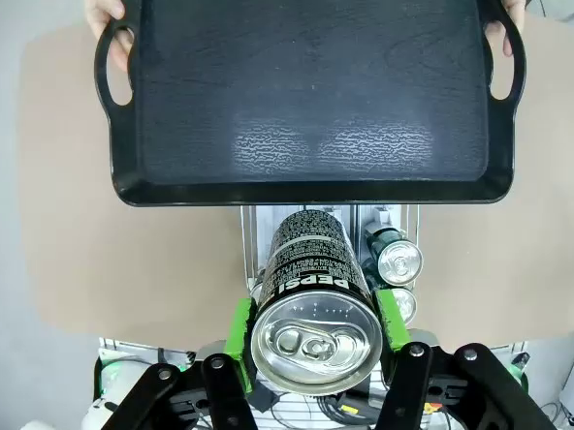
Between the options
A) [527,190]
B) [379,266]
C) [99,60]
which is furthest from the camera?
[527,190]

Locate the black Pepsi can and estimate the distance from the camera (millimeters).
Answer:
(315,338), 119 millimeters

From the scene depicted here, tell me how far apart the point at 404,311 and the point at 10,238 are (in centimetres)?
199.8

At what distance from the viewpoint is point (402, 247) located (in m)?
0.373

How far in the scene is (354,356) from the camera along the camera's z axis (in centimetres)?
12.0

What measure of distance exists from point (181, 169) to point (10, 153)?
1776 millimetres

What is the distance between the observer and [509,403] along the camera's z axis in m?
0.073

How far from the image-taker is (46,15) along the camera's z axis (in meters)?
1.299

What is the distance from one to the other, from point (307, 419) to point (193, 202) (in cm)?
66.4

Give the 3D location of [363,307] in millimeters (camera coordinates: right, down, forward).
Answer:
(27, 32, 118)

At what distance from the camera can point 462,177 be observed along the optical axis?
0.319m

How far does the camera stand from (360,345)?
0.119 meters

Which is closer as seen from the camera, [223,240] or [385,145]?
[385,145]

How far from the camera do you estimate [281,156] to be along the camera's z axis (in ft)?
1.074

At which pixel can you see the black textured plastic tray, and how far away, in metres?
(318, 145), 0.323 metres

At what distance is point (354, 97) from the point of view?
31.1 cm

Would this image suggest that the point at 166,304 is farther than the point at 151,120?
Yes

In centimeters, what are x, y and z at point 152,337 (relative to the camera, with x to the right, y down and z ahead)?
(-24.1, 22.0, 57.5)

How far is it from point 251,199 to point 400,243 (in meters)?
0.174
